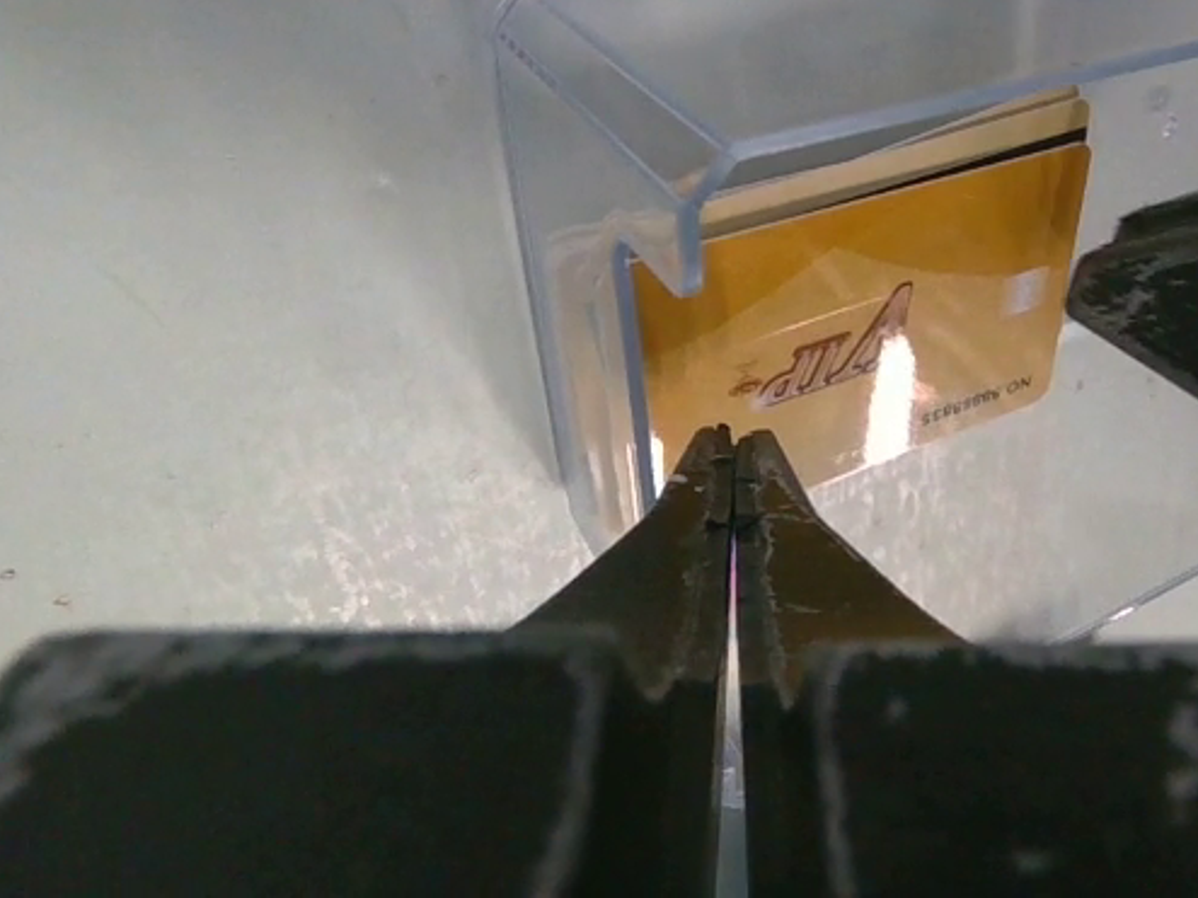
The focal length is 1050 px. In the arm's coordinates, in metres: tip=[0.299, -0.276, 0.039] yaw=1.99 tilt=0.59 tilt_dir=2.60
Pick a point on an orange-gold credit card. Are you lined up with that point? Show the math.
Orange-gold credit card: at (865, 335)
Going straight down, the gripper lands at: (653, 353)
Error right in the picture ≈ 0.026 m
Error up in the picture ≈ 0.007 m
Picture right, in the arm's axes = (cos(yaw), sin(yaw)) = (cos(1.99), sin(1.99)) = (-0.407, 0.913)
Picture up, in the arm's axes = (-sin(yaw), cos(yaw)) = (-0.913, -0.407)
Move = error right × picture right + error up × picture up = 0.026 × (-0.407, 0.913) + 0.007 × (-0.913, -0.407) = (-0.017, 0.021) m
Goal = tip + move = (0.299, -0.276) + (-0.017, 0.021) = (0.282, -0.255) m
Distance to move = √((-0.017)² + 0.021²) = 0.027 m
Lined up (within 0.02 m)? 0.027 ≥ 0.02, so no
